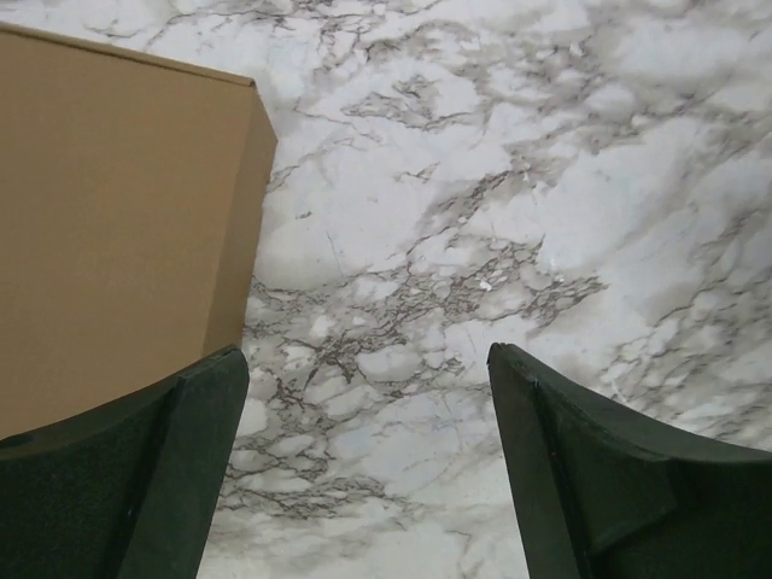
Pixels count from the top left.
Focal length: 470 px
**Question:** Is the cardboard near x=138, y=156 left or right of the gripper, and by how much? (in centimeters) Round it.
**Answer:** 11 cm left

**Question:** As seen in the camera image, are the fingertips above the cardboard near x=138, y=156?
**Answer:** no

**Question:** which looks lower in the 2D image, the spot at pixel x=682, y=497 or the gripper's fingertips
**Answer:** the spot at pixel x=682, y=497

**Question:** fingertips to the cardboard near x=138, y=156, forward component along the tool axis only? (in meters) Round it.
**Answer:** roughly 0.12 m

